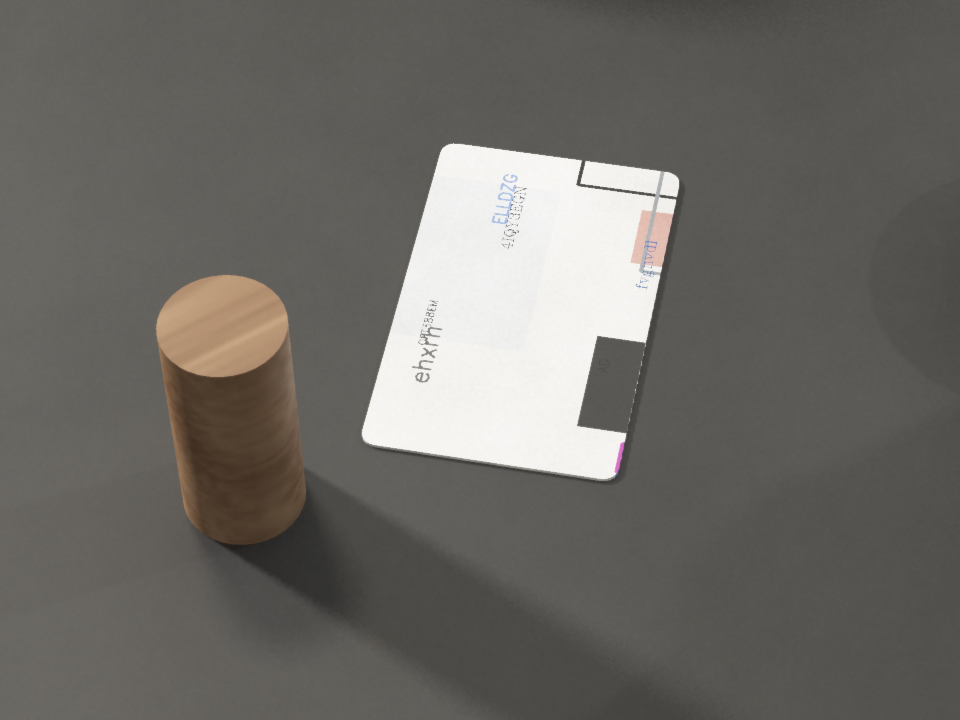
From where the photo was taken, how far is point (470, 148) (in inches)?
26.66

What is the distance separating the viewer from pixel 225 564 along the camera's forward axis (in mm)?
609

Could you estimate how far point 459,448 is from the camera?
62.5cm

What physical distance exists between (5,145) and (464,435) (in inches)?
5.26

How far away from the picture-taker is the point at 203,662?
59.4 cm

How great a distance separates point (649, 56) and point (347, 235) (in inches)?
3.41

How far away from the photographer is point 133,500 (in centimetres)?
61.9

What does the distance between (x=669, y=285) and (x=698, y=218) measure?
0.020 metres

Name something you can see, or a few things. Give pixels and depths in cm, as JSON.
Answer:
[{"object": "card", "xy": [524, 313], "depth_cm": 64.7}]

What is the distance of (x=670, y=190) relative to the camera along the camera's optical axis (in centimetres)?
66.8

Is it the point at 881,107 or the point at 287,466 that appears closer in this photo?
the point at 287,466

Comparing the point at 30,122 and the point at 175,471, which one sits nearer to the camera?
the point at 175,471

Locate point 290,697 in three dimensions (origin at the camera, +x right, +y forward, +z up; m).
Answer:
(-0.037, 0.589, -0.066)

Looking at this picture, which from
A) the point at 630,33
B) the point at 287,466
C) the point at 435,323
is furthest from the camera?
the point at 630,33

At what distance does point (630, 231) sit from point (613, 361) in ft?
0.120

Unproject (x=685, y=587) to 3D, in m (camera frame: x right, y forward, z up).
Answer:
(0.041, 0.603, -0.045)

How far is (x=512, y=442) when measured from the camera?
2.052 feet

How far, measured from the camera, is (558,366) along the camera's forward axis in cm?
63.8
